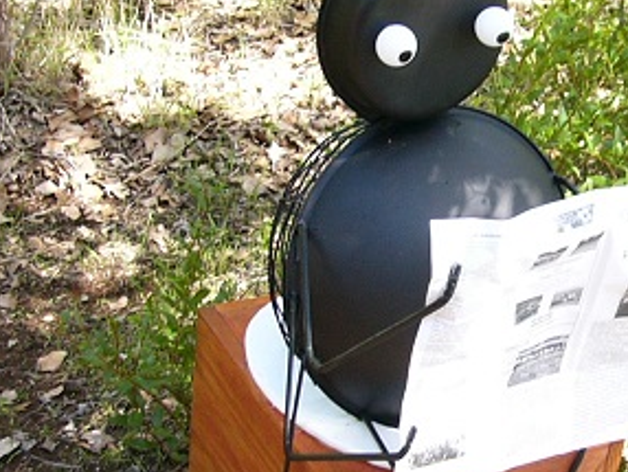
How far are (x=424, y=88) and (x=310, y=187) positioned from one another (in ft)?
0.80

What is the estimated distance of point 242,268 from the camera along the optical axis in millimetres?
3577

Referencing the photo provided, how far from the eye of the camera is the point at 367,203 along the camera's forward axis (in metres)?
2.02

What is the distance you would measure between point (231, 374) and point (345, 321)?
16.3 inches

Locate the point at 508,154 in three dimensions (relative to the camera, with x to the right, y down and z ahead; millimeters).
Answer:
(308, -129, 2126)

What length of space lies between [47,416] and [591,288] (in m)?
1.67

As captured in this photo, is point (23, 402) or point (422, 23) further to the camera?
point (23, 402)

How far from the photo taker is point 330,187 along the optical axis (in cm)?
205

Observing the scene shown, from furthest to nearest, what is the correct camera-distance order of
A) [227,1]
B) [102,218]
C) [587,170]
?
[227,1] → [102,218] → [587,170]

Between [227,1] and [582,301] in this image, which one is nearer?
[582,301]

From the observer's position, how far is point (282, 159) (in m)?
4.06

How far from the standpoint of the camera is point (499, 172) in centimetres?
208

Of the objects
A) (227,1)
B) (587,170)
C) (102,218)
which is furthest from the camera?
(227,1)

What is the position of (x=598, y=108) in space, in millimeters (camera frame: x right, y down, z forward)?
(636, -286, 2987)

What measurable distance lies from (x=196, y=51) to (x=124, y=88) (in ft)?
1.04

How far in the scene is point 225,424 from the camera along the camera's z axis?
2.46 m

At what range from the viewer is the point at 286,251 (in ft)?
6.95

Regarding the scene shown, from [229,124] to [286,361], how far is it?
76.4 inches

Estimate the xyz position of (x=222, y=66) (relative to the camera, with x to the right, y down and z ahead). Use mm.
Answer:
(-287, -540, 4398)

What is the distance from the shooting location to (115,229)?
378cm

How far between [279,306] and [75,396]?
0.99 m

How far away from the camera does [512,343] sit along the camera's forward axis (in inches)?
75.4

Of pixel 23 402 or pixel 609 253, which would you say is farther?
pixel 23 402
